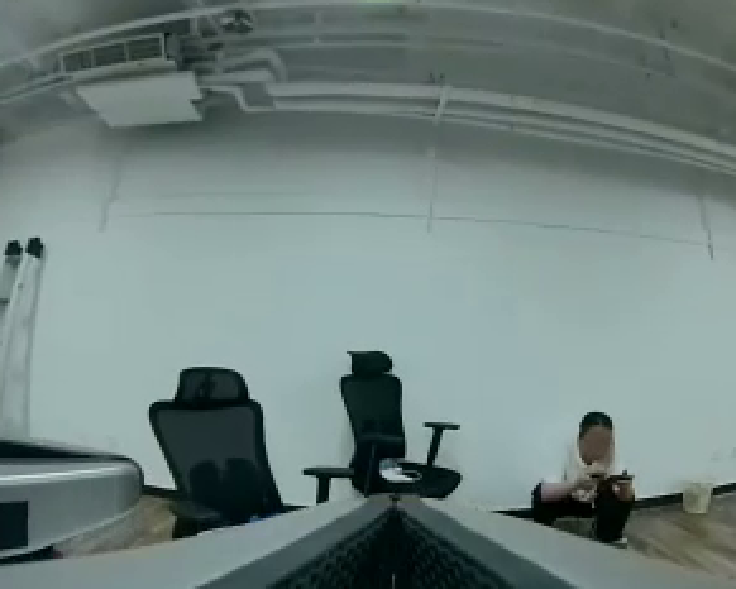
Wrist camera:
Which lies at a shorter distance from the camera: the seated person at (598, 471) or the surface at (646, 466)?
seated person at (598, 471)
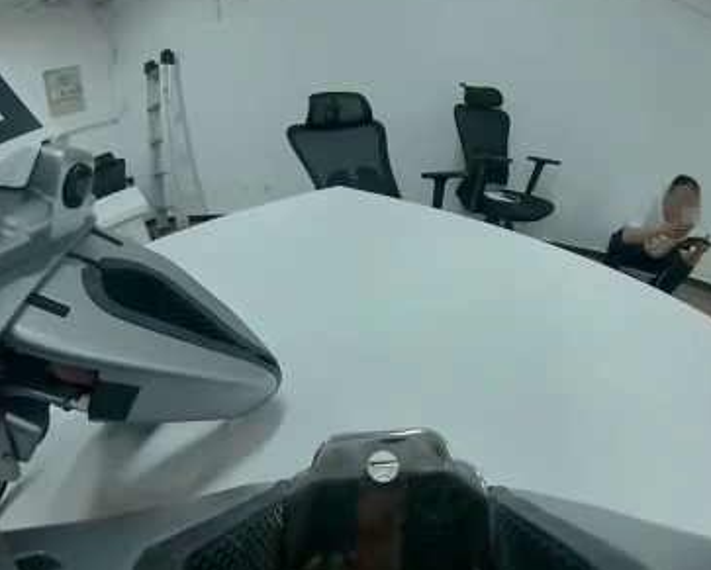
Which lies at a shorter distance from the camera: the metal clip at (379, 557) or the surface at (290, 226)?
metal clip at (379, 557)
